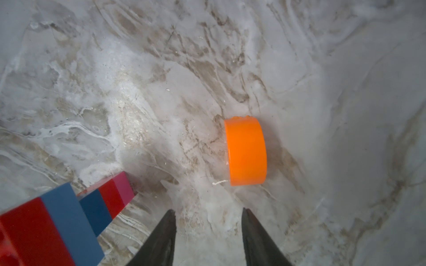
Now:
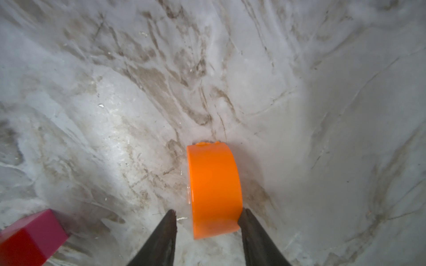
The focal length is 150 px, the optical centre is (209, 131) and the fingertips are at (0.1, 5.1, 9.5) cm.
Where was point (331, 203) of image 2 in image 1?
[353, 169]
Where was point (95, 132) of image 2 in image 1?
[162, 110]
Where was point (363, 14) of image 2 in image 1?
[365, 12]
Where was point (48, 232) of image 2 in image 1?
[120, 191]
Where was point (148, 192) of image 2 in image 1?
[198, 157]
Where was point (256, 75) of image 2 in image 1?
[283, 62]
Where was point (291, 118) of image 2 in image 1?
[312, 95]
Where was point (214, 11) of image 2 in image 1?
[250, 18]
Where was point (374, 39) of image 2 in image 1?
[377, 30]
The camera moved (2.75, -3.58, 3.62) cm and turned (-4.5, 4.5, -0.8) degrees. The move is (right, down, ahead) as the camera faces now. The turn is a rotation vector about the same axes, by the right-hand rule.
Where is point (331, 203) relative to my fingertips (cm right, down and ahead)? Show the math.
Match in image 1: (353, 169)
Lens distortion: small
Without the rotation = (353, 169) rotated by (4.5, -4.5, 0.8) degrees = (329, 156)
Disparity in y = 156 - 203 = -47 px
Pixels from centre = 156 - 131 = 25 px
Depth = (focal length · move down - pixels from centre · move ahead) / disparity = (150 · (-3.58) - 25 · 3.62) / (-47) = (-537 - 90.5) / (-47) = -627.5 / (-47) = 13.4 cm
Right of the camera ≈ 10.9 cm
Down from the camera ≈ 6.0 cm
From the fingertips = (right, down, depth) - fingertips = (10.9, 6.0, 13.4) - (0.1, 5.1, 9.5) = (10.8, 0.9, 3.9) cm
Between the fingers? no
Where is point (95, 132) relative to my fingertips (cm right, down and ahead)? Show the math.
Match in image 1: (162, 110)
Lens distortion: small
Without the rotation = (162, 110) rotated by (4.5, -4.5, 0.8) degrees = (148, 96)
Disparity in x = 148 - 95 = 53 px
Pixels from centre = 148 - 209 = -61 px
Depth = (focal length · move right - pixels from centre · move ahead) / disparity = (150 · 2.75 - (-61) · 3.62) / 53 = (412.5 - (-220.82)) / 53 = 633.32 / 53 = 11.9 cm
Right of the camera = (x - centre x) · depth / focal length = (95 - 209) · 11.9 / 150 = -9.0 cm
Down from the camera = (y - centre y) · depth / focal length = (132 - 131) · 11.9 / 150 = 0.1 cm
From the fingertips = (right, down, depth) - fingertips = (-9.0, 0.1, 11.9) - (0.1, 5.1, 9.5) = (-9.1, -5.0, 2.4) cm
Between the fingers? no
